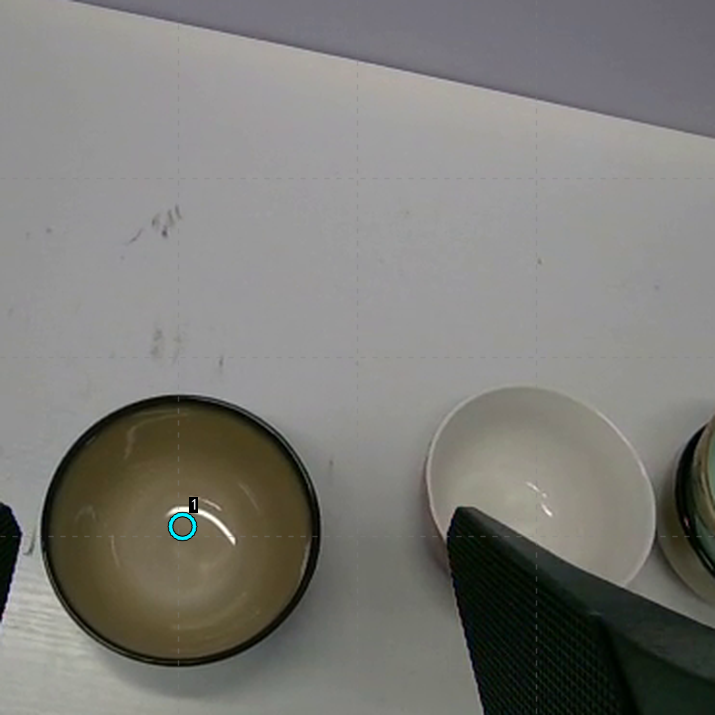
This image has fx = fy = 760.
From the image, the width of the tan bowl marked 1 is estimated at 0.122 m.
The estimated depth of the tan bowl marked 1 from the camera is 0.385 m.
